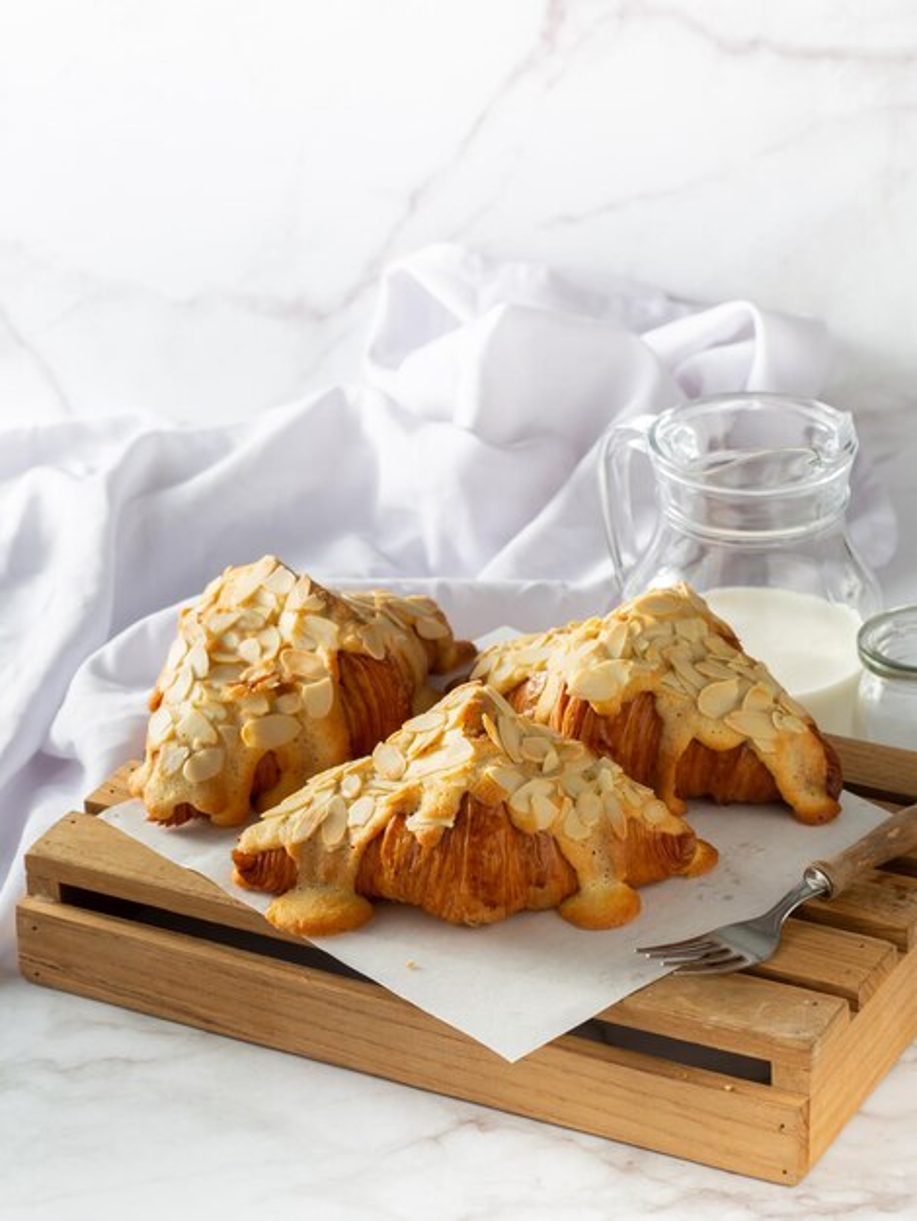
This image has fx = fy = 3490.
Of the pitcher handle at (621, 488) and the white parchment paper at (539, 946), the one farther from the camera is the pitcher handle.
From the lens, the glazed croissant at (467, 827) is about 1.11 metres away.
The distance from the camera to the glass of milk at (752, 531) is 1.29 metres.
